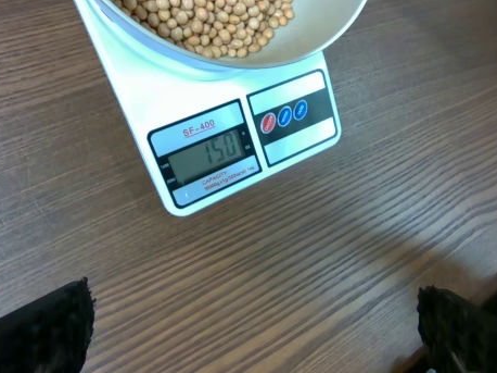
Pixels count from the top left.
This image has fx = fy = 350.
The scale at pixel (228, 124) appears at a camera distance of 243 millimetres.
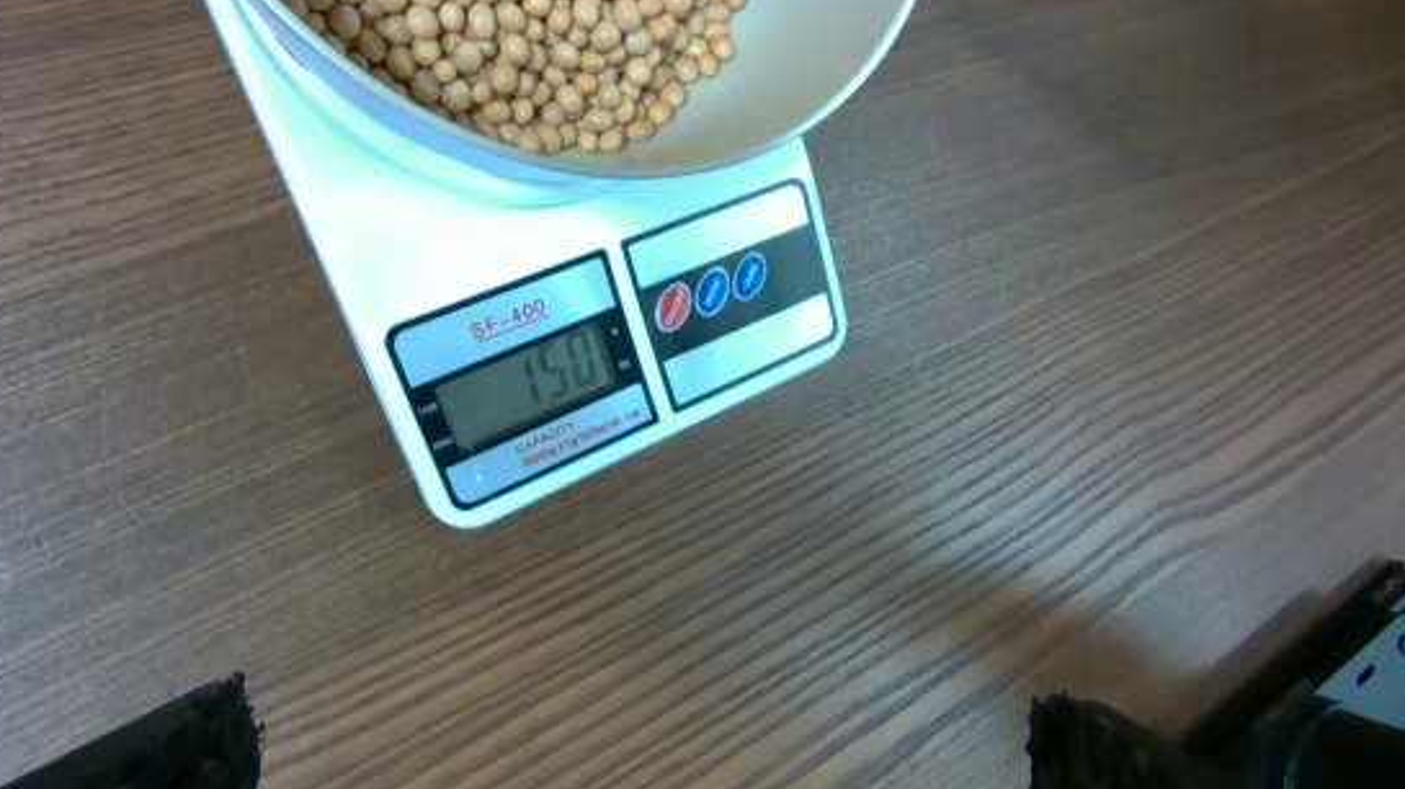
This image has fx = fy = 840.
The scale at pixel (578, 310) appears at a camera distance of 243 millimetres.
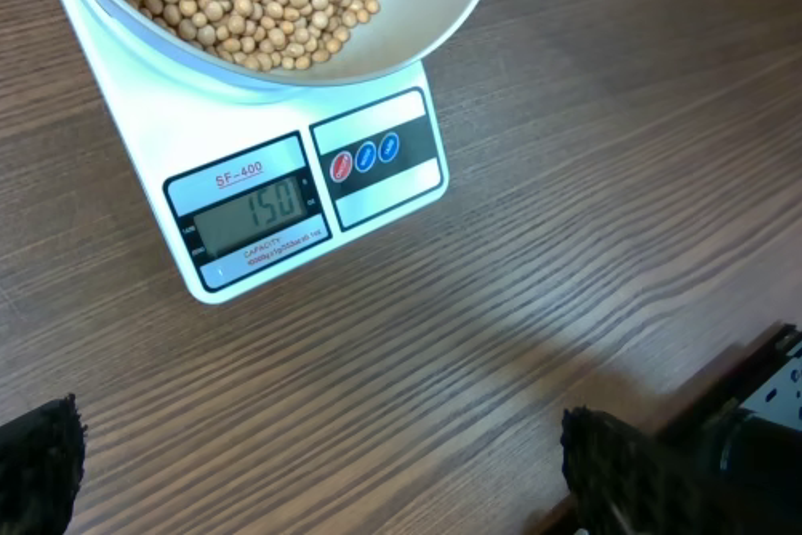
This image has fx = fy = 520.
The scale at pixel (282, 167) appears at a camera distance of 243 millimetres.
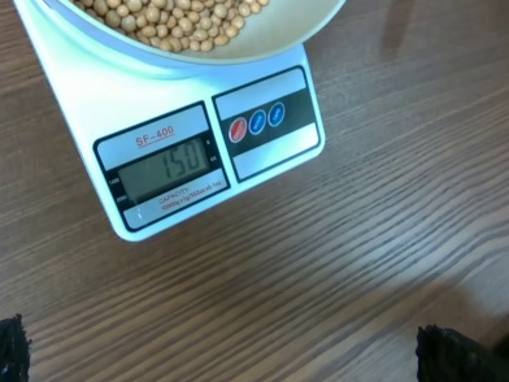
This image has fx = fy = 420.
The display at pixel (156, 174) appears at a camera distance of 239 millimetres.
